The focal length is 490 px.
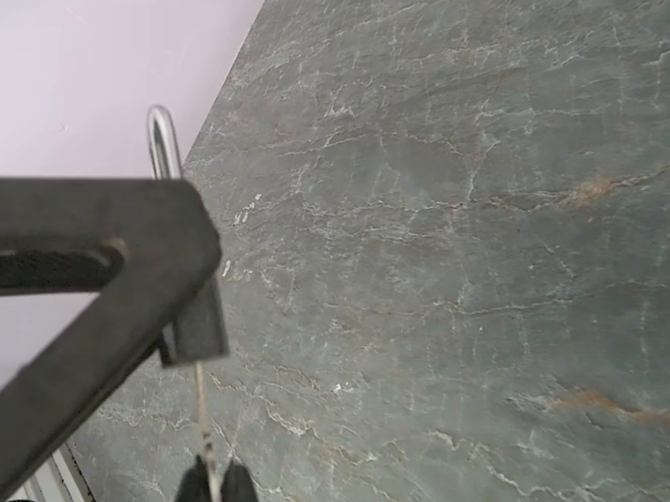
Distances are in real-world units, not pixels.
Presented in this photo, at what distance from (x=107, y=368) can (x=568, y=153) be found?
0.294 m

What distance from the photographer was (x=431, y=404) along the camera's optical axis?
0.294 meters

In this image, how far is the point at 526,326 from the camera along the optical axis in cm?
28.5

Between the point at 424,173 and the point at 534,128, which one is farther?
the point at 424,173

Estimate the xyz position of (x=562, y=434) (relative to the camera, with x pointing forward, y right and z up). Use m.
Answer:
(0.259, 0.096, -0.075)

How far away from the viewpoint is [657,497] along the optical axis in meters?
0.235

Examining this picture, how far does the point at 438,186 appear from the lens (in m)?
0.347

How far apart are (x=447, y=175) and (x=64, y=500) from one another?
17.23 inches

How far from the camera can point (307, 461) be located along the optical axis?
12.67 inches

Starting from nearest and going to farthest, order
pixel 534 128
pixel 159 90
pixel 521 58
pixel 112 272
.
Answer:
pixel 112 272 → pixel 534 128 → pixel 521 58 → pixel 159 90

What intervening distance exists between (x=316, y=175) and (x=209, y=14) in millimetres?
339

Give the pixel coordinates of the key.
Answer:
(204, 417)

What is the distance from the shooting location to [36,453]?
6.0 cm

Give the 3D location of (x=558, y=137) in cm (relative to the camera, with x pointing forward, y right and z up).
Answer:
(31.5, 11.9, 6.2)

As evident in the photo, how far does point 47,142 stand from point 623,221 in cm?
51.5

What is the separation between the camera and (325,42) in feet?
1.590

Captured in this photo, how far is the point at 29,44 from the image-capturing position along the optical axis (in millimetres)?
461

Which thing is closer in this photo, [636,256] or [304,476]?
[636,256]
